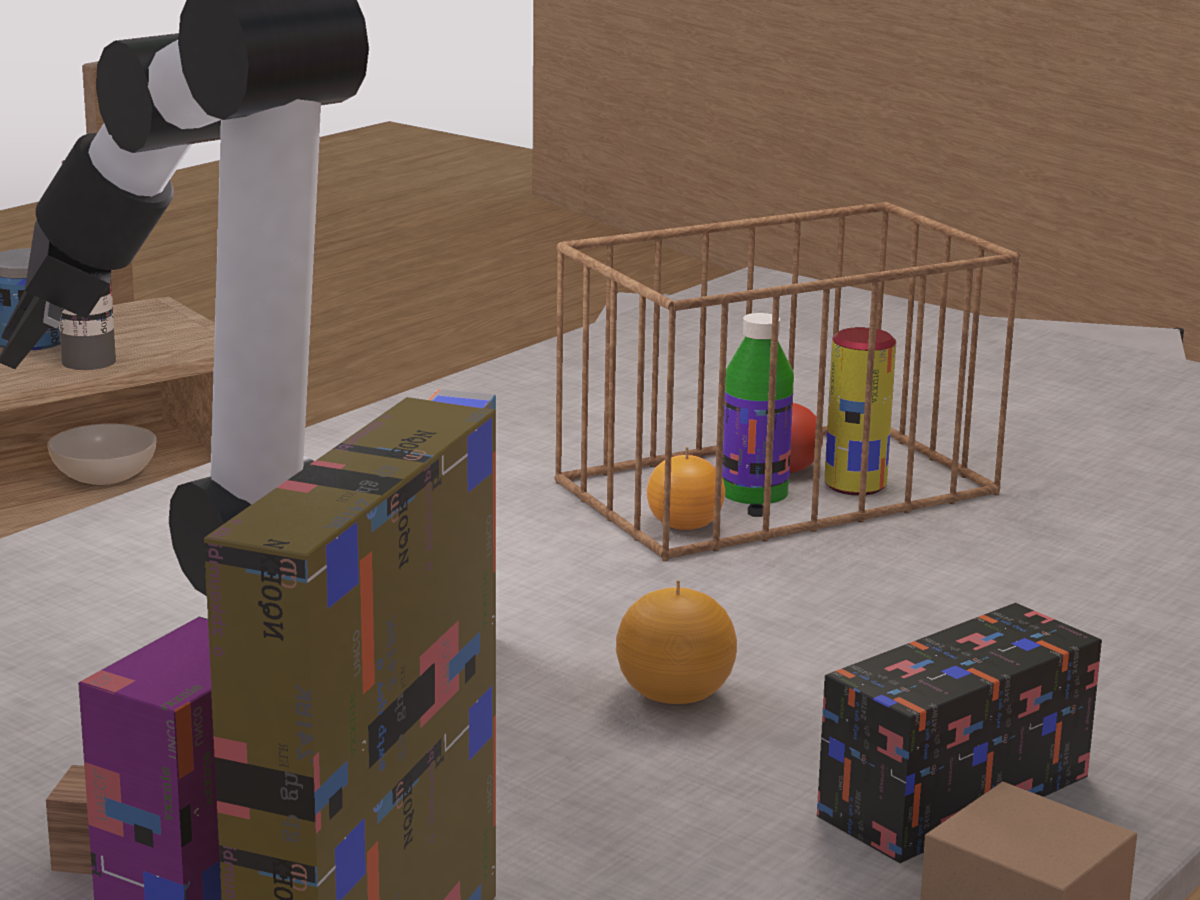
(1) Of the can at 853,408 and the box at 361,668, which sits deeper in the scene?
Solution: the can
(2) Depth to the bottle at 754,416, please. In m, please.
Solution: 1.82 m
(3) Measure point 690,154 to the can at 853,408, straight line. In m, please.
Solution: 4.14 m
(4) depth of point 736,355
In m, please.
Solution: 1.83 m
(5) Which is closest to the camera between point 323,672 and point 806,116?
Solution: point 323,672
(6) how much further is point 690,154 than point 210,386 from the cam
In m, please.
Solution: 3.24 m
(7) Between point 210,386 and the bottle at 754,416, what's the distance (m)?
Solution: 1.04 m
